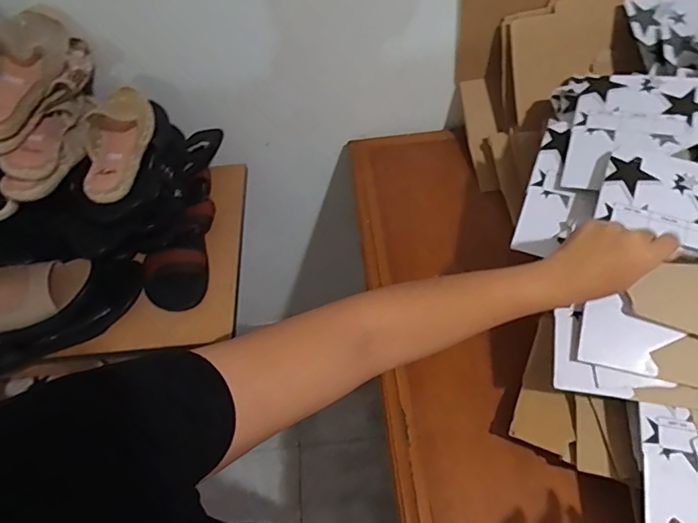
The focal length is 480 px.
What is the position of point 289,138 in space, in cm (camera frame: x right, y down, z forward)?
(-12.5, -25.9, 101.6)

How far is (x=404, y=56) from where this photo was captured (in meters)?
0.922

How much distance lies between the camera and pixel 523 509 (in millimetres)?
567

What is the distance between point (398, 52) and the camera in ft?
3.004

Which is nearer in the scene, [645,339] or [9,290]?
[645,339]

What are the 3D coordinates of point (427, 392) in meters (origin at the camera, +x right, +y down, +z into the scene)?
(0.106, 0.178, 0.656)

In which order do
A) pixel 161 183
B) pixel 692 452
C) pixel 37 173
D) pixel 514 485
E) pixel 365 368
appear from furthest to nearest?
pixel 161 183, pixel 37 173, pixel 514 485, pixel 692 452, pixel 365 368

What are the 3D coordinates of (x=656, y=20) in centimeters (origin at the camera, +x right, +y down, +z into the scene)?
(48.5, -38.0, 76.0)

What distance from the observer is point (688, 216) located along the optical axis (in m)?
0.539

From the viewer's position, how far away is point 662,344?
51.7cm

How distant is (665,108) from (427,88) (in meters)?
0.460

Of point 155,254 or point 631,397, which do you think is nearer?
point 631,397

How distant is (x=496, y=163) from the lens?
33.91 inches

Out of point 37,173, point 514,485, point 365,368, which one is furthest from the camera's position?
point 37,173

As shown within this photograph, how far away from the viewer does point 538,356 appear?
63.8 cm

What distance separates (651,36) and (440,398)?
64.9cm

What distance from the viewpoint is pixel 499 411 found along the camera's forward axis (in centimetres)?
63.6

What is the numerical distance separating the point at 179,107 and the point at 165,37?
0.143 meters

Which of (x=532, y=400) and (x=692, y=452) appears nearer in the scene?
(x=692, y=452)

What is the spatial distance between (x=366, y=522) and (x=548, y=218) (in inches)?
38.54

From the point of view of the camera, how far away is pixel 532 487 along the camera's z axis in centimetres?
58.2

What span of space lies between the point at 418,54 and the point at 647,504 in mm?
790

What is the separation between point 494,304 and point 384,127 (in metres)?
0.704
